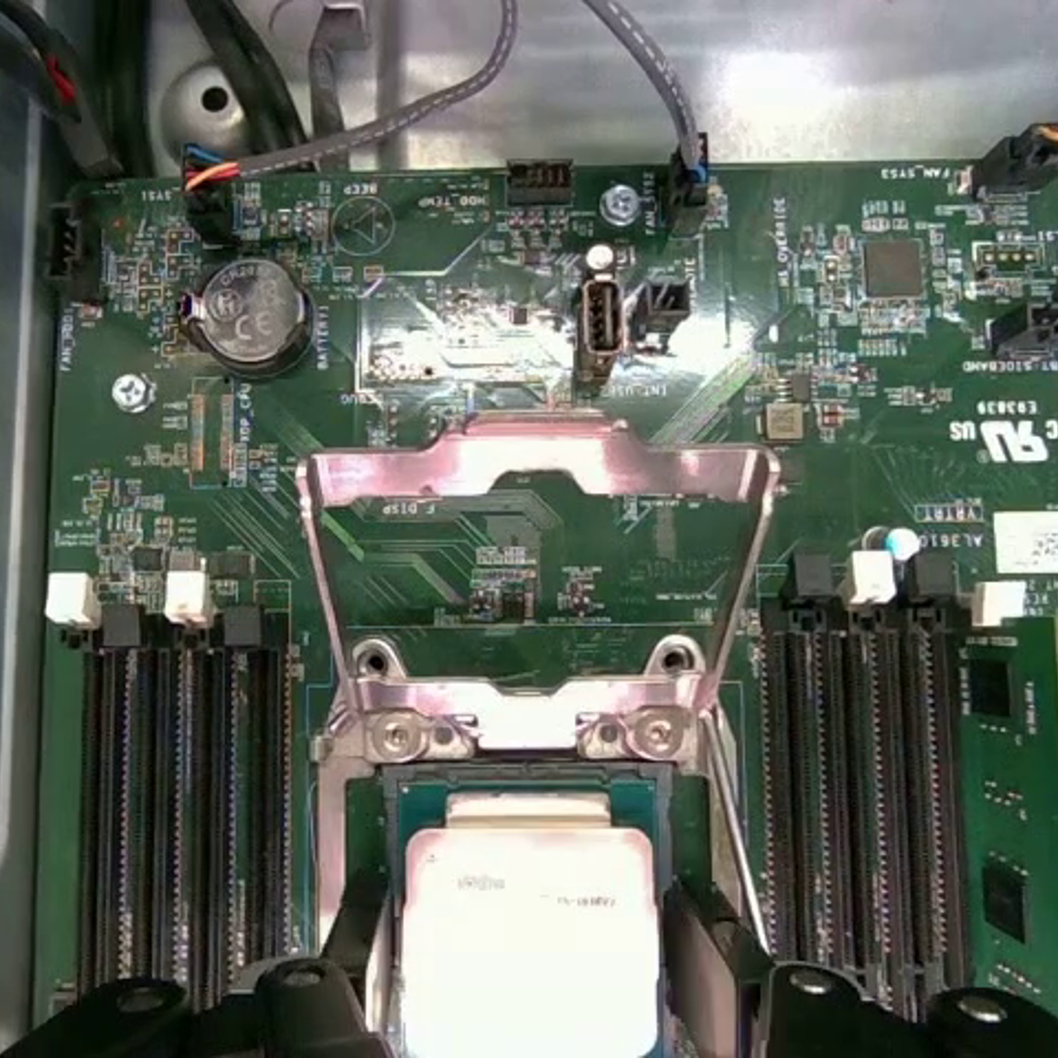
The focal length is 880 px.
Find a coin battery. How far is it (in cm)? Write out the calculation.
Pixel: (254, 309)
Edges: (212, 274), (292, 367)
Span in pixels = √((292 − 212)² + (367 − 274)²) = 123 px
Actual span ≈ 2.3 cm
Depth = focal length × actual span ÷ span in pixels = 880 × 2.3 ÷ 123 = 16.5 cm
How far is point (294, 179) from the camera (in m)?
0.171
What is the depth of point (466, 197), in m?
0.170
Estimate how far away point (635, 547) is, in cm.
16.3
